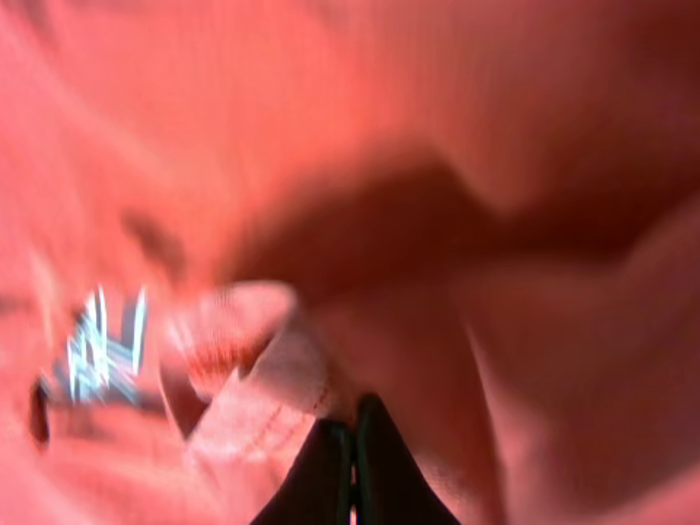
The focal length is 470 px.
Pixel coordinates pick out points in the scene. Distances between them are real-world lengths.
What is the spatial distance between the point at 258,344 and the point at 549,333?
0.273ft

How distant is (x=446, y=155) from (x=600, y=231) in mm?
40

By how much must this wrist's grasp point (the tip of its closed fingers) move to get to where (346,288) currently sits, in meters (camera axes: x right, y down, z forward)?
(-0.001, -0.027, 0.041)

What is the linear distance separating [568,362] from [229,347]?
3.89 inches

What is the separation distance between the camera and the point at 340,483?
63 mm

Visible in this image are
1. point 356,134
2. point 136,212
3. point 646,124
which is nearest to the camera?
point 646,124

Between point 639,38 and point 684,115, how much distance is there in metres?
0.019

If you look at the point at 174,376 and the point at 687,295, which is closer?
the point at 687,295

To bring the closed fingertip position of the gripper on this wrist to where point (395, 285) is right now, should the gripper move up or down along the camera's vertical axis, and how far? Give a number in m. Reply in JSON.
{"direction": "up", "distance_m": 0.028}

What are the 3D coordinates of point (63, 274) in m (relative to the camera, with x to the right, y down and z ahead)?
(-0.103, 0.004, 0.170)

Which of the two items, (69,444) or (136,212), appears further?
(69,444)

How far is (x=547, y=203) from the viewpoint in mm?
111

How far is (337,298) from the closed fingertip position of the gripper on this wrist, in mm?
49

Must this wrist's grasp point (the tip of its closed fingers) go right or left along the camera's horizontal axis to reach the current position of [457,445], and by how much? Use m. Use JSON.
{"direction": "right", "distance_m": 0.031}

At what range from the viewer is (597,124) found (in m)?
0.104

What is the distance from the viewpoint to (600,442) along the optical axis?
12.1 cm

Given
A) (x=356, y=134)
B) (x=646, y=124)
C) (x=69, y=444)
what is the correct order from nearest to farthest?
1. (x=646, y=124)
2. (x=356, y=134)
3. (x=69, y=444)

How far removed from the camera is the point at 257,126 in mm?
129

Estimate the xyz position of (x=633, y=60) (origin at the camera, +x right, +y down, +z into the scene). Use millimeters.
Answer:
(59, -42, 98)

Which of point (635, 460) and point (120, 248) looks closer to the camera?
point (635, 460)

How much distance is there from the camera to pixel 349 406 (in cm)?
8.9

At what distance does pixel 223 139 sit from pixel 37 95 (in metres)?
0.069

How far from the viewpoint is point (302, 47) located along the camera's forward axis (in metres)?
0.119

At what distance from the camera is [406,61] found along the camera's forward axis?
0.369 ft

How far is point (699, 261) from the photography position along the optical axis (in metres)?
0.102

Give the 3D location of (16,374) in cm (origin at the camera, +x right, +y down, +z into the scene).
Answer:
(-13.5, 4.5, 19.0)

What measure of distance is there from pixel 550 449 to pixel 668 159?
7.9 cm
